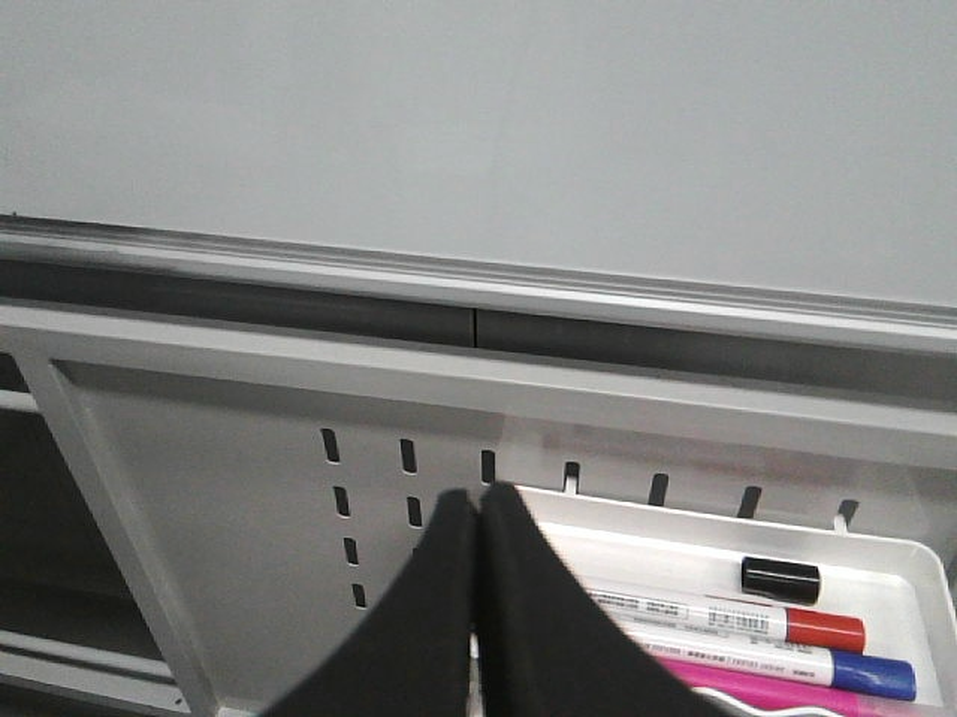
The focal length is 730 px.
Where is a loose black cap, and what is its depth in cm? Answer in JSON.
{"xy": [778, 578], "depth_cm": 32.6}
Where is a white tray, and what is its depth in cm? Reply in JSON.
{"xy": [897, 575], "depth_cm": 32.3}
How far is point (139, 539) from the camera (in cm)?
43.5
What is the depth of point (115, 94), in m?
0.26
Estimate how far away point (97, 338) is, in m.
0.33
